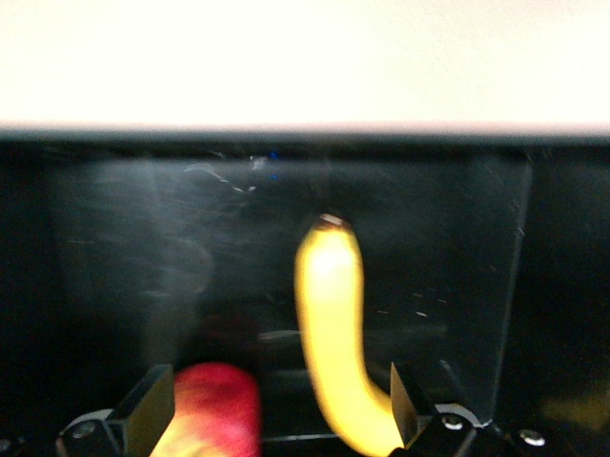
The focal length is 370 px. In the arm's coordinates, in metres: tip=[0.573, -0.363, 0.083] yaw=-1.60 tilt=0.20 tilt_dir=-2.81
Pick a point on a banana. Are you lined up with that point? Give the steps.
Banana: at (331, 324)
Spot straight below the gripper: (283, 287)
Error right in the image ≈ 0.029 m
Error up in the image ≈ -0.012 m
Image right, in the arm's axes = (cos(yaw), sin(yaw)) = (cos(-1.60), sin(-1.60)) = (-0.029, -1.000)
Image up, in the arm's axes = (-sin(yaw), cos(yaw)) = (1.000, -0.029)
Move = error right × image right + error up × image up = 0.029 × (-0.029, -1.000) + (-0.012) × (1.000, -0.029) = (-0.013, -0.029) m
New position = tip + move = (0.573, -0.363) + (-0.013, -0.029) = (0.560, -0.392) m
Distance to move = √((-0.013)² + (-0.029)²) = 0.032 m
Lined up (within 0.02 m)? 0.032 ≥ 0.02, so no
